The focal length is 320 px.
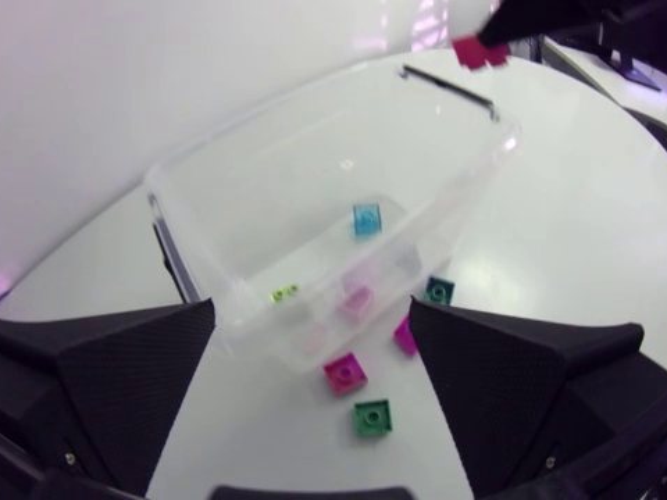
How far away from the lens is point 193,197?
26.3cm

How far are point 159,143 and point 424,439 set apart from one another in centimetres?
60.7

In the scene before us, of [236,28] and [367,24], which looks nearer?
[236,28]

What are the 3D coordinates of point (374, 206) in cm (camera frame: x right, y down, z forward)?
(5.1, -5.3, 38.2)

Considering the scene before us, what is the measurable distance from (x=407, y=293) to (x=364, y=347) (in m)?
0.08

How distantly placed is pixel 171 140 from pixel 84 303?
33.7 centimetres

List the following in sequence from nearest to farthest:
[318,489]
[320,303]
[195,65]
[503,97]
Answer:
[320,303]
[318,489]
[195,65]
[503,97]

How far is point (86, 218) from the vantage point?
466 millimetres

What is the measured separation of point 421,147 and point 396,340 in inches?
8.32

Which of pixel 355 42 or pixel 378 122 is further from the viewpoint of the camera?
pixel 355 42

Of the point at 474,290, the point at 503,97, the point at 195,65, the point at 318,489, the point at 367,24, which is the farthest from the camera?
the point at 367,24

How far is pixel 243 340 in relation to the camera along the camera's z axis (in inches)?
5.68

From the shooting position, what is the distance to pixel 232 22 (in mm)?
442

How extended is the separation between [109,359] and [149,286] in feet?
1.25

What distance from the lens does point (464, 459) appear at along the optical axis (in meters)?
0.07

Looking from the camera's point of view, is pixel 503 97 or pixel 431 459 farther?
pixel 503 97

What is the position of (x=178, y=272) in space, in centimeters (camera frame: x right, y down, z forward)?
(-9.1, 1.5, 17.0)

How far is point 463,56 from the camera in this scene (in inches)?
6.18

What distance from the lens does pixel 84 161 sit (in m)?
0.41

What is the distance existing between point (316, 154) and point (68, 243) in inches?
19.74

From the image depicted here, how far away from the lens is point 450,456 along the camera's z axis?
0.765 feet

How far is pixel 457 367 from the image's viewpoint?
0.269 ft

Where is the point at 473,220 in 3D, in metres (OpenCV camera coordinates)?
(0.186, -0.037, 0.388)
